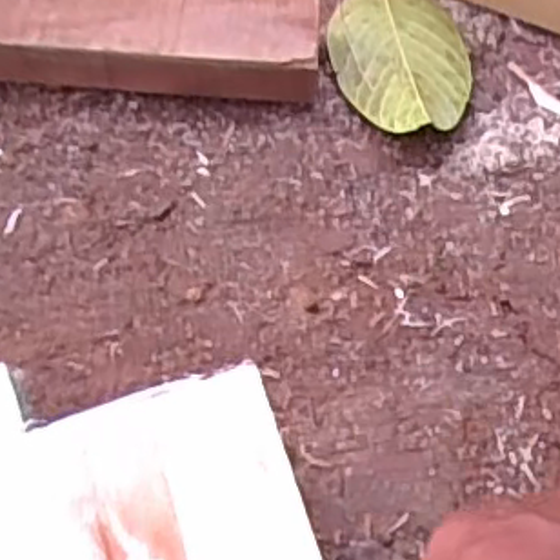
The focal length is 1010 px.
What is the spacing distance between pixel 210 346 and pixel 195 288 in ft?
0.106

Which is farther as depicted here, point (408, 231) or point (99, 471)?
point (408, 231)

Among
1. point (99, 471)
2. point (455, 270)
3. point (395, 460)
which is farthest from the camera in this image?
point (455, 270)

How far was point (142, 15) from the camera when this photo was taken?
54.1 centimetres

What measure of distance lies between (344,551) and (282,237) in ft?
0.524

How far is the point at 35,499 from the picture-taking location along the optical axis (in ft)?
1.343

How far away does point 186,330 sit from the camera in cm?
49.7

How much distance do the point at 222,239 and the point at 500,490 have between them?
7.19 inches

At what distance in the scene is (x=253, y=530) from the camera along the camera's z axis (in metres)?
0.392

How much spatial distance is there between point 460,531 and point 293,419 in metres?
0.165

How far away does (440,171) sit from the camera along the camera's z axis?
0.540 meters

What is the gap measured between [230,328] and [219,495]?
11.2cm

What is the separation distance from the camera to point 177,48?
53.5 centimetres

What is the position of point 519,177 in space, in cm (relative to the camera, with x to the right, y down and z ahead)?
(13.0, -5.5, 53.9)

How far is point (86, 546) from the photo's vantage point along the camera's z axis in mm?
398

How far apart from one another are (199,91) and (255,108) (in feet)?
0.106

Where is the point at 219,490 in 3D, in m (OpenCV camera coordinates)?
(-0.023, 0.079, 0.402)

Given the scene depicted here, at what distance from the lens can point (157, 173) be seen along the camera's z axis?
0.542 meters

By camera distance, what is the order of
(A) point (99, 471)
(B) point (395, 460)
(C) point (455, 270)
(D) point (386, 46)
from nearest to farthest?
1. (A) point (99, 471)
2. (B) point (395, 460)
3. (C) point (455, 270)
4. (D) point (386, 46)

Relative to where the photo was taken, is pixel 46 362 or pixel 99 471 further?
pixel 46 362

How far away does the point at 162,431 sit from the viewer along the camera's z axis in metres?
0.415

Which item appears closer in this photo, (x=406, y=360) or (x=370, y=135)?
(x=406, y=360)

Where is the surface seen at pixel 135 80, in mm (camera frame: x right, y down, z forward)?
(-79, -109, 552)
